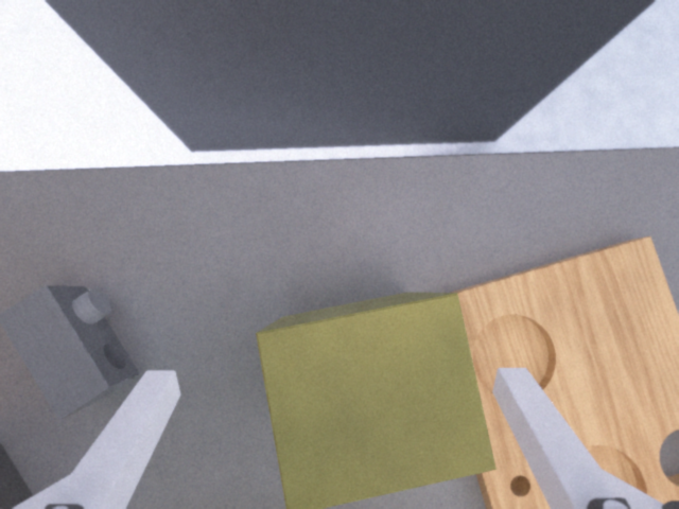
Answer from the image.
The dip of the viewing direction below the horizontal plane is 84°.
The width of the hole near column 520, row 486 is 0.011 m.
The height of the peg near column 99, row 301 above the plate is 0.009 m.
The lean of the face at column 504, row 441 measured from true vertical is 90°.
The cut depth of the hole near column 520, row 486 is 0.013 m.
